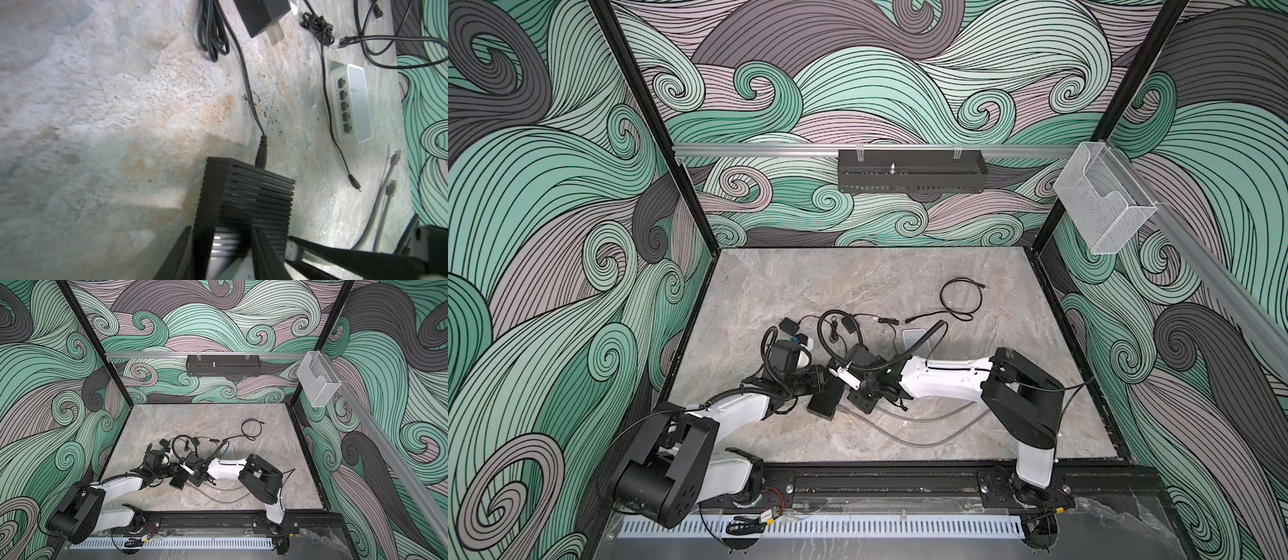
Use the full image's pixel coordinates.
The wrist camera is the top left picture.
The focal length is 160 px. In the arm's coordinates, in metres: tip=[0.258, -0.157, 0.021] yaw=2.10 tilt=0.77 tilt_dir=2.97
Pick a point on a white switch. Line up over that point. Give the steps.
White switch: pixel (351, 102)
Where the gripper would land: (219, 234)
Offset right in the picture ≈ 0.209 m
Offset up in the picture ≈ 0.114 m
Picture right, in the arm's axes = (cos(yaw), sin(yaw)) = (cos(2.10), sin(2.10)) = (-0.505, 0.863)
Picture up, in the arm's axes = (-sin(yaw), cos(yaw)) = (-0.863, -0.505)
Move = offset right × picture right + offset up × picture up = 0.209 × (-0.505, 0.863) + 0.114 × (-0.863, -0.505) = (-0.204, 0.123) m
Target = tip + move = (0.258, -0.157) + (-0.204, 0.123) = (0.054, -0.034) m
Length of the move = √((-0.204)² + 0.123²) = 0.238 m
Lined up before the move (within 0.02 m)? 0.238 ≥ 0.02, so no
